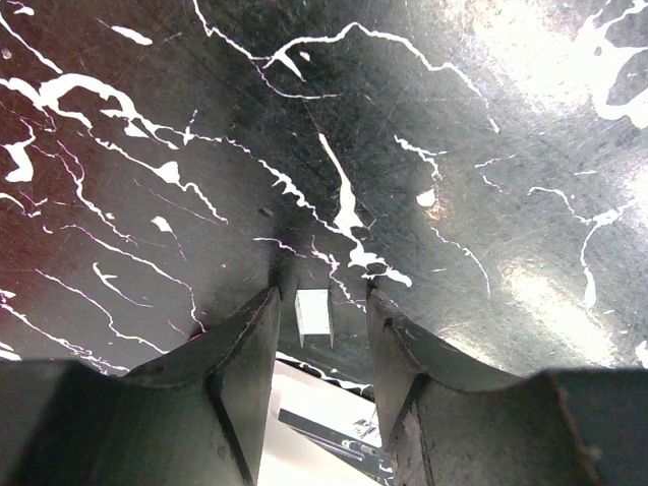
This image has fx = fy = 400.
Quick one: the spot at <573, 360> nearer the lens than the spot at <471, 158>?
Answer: No
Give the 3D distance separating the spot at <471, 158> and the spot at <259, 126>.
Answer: Roughly 63 mm
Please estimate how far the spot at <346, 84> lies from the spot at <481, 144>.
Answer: Roughly 43 mm
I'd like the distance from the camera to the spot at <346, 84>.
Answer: Roughly 109 mm
